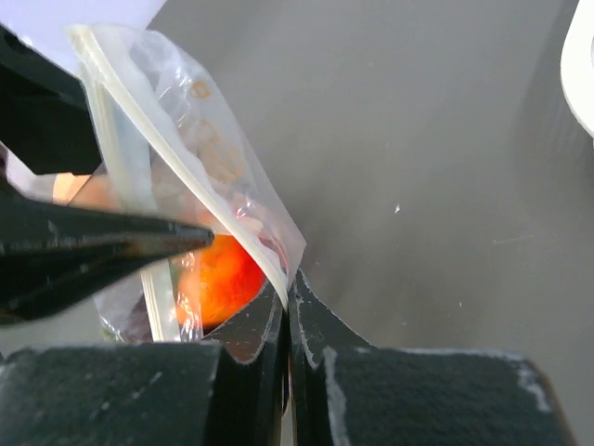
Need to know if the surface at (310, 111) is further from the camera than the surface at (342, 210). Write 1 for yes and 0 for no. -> 1
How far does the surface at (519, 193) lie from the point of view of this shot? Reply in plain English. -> I'd say 0.225 m.
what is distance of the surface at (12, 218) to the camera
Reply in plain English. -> 0.104 m from the camera.
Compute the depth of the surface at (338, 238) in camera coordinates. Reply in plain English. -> It's roughly 0.272 m from the lens.
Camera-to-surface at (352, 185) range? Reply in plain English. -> Approximately 0.287 m.
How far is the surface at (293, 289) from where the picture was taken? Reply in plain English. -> 0.115 m.
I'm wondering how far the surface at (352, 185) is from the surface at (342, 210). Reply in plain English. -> Roughly 0.022 m.
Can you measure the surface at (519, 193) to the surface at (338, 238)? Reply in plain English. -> 0.121 m or so.
